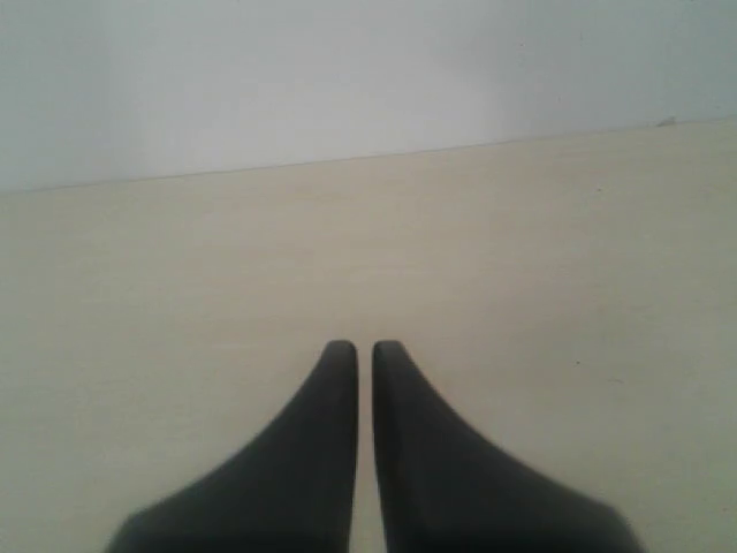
1. Distance from the surface at (36, 404) to the surface at (715, 90)? A rough figure will do. Say it as you would aloud.
seven hundred twenty-five millimetres
2. Distance from the surface at (333, 133) to the surface at (172, 476)? A rough figure will do. Say it as you would aloud.
four hundred twenty millimetres
3. Distance from the surface at (248, 63) to the surface at (194, 413)? A rough figure will do. Say it as you would aloud.
three hundred seventy-eight millimetres
